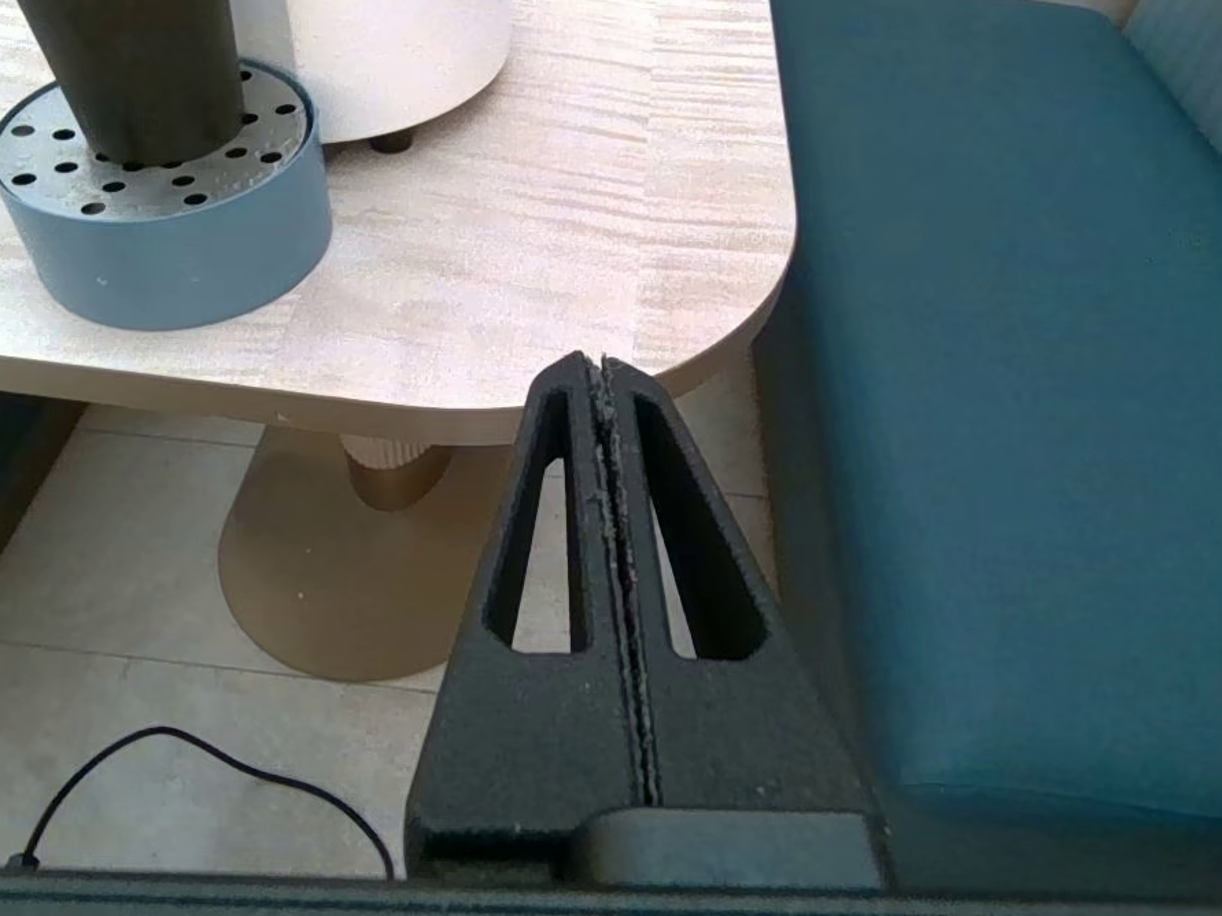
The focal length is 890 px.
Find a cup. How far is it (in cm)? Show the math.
Location: (118, 30)
Opposite edges: (43, 53), (232, 21)
Size in pixels = sqrt((232 - 43)^2 + (53 - 21)^2) = 192 px
Physical size ≈ 6.3 cm
Distance = focal length * physical size / size in pixels = 890 * 6.3 / 192 = 29.2 cm
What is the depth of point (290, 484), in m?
1.181
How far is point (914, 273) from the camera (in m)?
0.845
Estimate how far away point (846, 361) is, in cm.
78.2
